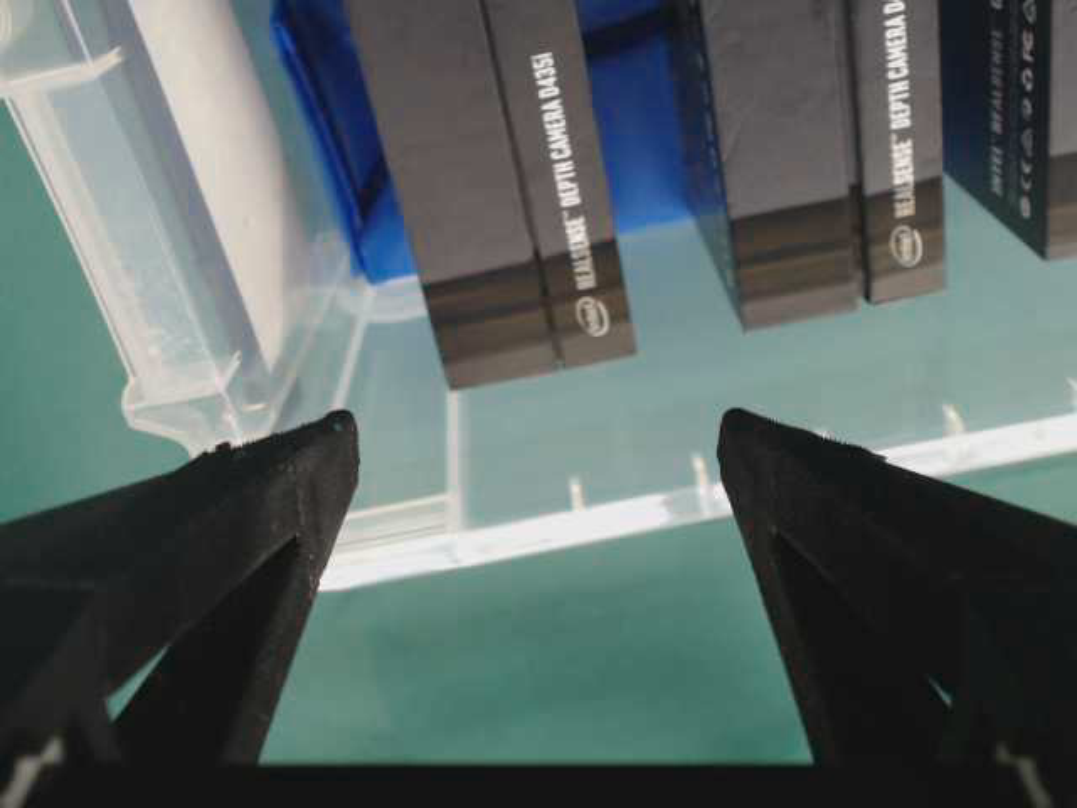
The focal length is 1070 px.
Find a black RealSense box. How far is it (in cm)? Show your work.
Pixel: (535, 37)
Opposite edges: (523, 184), (602, 169)
Size in pixels = √((602 - 523)² + (184 - 169)²) = 80 px
Physical size ≈ 2.0 cm
Depth = focal length × physical size / size in pixels = 1070 × 2.0 / 80 = 26.8 cm
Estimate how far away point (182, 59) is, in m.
0.227
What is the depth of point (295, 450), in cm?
14.0
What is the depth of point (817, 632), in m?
0.132
